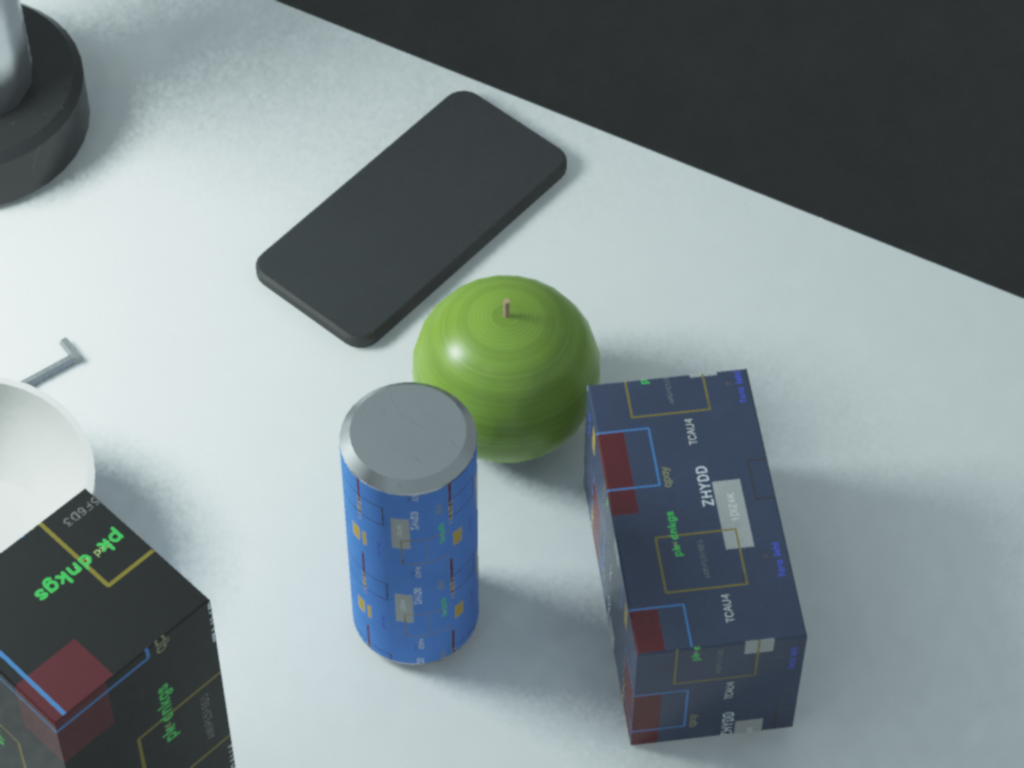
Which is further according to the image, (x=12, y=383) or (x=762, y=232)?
(x=762, y=232)

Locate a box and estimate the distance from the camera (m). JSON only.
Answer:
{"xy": [692, 557], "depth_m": 1.152}

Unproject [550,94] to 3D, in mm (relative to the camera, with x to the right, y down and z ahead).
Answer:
(33, -245, 2451)

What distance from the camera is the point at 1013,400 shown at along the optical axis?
128.8 cm

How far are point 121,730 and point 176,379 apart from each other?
12.00 inches

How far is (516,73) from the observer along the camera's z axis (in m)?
2.465

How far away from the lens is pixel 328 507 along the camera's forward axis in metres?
1.253

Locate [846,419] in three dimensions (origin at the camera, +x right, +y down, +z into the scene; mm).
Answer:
(148, 16, 1282)

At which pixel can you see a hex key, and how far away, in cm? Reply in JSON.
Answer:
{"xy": [57, 365], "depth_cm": 129.2}

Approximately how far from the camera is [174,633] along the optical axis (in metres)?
1.002

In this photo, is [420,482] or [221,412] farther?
[221,412]

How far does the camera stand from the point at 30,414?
1.243 m

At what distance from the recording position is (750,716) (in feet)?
3.861

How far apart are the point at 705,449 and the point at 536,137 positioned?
0.797ft

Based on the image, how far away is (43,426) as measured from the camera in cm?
124.2

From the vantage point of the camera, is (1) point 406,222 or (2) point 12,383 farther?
(1) point 406,222

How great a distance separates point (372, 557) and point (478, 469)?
13.1cm

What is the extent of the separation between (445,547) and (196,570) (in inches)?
5.74

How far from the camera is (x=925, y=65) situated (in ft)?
8.110
